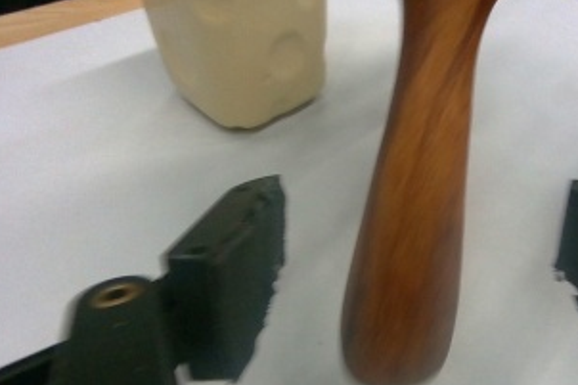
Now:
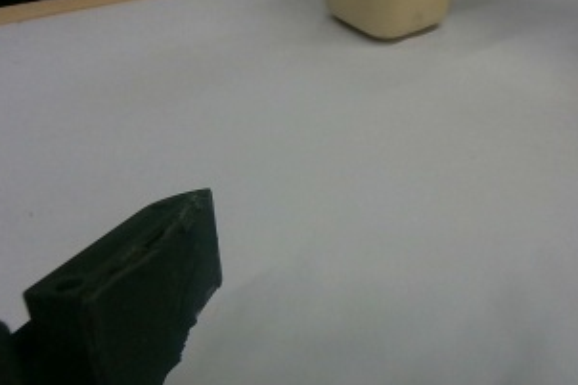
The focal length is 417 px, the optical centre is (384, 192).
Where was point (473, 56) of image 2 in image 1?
[353, 147]
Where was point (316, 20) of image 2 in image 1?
[163, 97]
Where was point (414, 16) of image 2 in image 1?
[277, 100]
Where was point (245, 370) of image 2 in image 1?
out of view
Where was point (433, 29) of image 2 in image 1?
[309, 104]
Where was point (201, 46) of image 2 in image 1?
out of view
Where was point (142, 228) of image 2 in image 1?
on the gripper
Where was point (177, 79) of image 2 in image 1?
out of view
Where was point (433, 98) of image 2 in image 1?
[289, 229]
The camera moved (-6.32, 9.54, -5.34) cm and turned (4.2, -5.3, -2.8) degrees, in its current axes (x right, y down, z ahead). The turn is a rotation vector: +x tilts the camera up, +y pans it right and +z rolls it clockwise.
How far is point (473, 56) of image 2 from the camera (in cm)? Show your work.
In image 1: (353, 147)
Lens distortion: small
With the camera's turn undone = (353, 147) rotated by (-4.2, 5.3, 2.8) degrees = (393, 177)
Disparity in y = 177 − 56 = 121 px
Pixels from centre = 177 − 192 = -15 px
Depth = (focal length × move down − pixels from centre × move ahead) ÷ disparity = (417 × 9.54 − (-15) × (-5.34)) ÷ 121 = (3978.18 − 80.1) ÷ 121 = 3898.08 ÷ 121 = 32.2 cm
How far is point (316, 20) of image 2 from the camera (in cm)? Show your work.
In image 1: (163, 97)
Lens distortion: small
With the camera's turn undone = (163, 97) rotated by (-4.2, 5.3, 2.8) degrees = (217, 123)
Disparity in y = 123 − 20 = 103 px
Pixels from centre = 123 − 192 = -69 px
Depth = (focal length × move down − pixels from centre × move ahead) ÷ disparity = (417 × 9.54 − (-69) × (-5.34)) ÷ 103 = (3978.18 − 368.46) ÷ 103 = 3609.72 ÷ 103 = 35.0 cm
